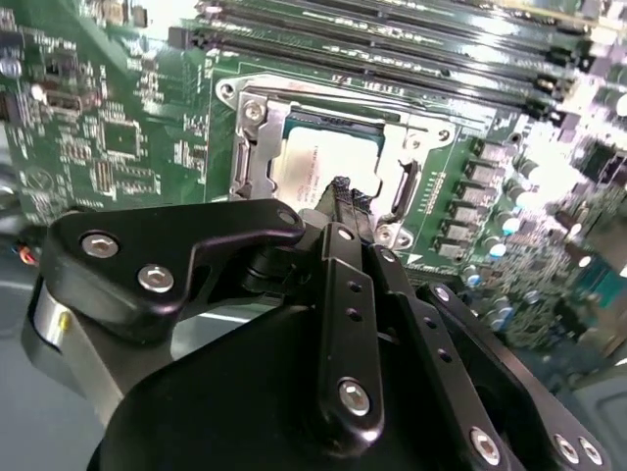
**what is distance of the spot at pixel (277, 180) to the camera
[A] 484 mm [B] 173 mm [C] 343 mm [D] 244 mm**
B

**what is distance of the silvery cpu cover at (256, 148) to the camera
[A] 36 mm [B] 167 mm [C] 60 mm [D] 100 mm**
B

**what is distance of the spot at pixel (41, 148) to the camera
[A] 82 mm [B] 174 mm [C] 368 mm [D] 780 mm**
B

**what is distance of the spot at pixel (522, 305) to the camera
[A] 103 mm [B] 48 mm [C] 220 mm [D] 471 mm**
C

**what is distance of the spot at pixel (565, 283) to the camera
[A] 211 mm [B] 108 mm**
A

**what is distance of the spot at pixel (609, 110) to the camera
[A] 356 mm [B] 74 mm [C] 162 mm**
C

